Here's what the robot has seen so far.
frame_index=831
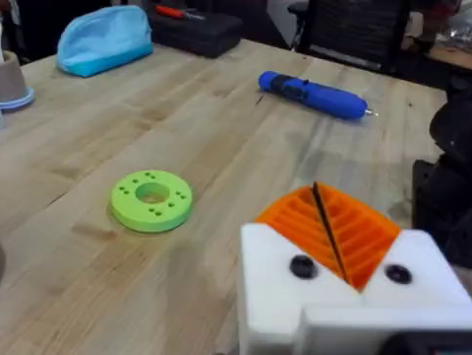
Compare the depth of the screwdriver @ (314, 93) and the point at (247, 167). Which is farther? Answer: I think the screwdriver @ (314, 93).
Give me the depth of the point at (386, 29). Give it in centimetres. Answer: Its depth is about 160.8 cm.
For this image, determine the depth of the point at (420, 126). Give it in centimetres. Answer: It's about 68.0 cm away.
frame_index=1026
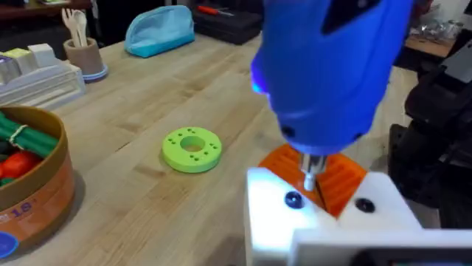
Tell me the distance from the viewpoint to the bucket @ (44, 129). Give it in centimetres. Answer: I'd estimate 30.4 cm.
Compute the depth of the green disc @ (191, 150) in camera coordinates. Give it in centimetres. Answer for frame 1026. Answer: It's 41.4 cm away.
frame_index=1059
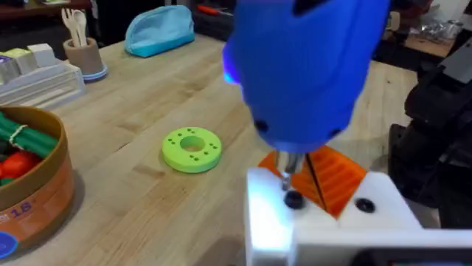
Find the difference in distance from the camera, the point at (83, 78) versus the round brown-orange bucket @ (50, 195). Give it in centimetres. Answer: 27.2 cm, approximately.
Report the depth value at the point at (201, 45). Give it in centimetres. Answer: Roughly 78.4 cm.
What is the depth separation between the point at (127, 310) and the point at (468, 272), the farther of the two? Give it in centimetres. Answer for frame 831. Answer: About 8.7 cm.
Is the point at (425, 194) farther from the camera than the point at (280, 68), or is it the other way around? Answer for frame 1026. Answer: The point at (425, 194) is the more distant one.
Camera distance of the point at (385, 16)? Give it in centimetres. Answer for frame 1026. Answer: Roughly 9.5 cm from the viewpoint.
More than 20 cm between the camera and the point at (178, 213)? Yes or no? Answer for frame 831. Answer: Yes
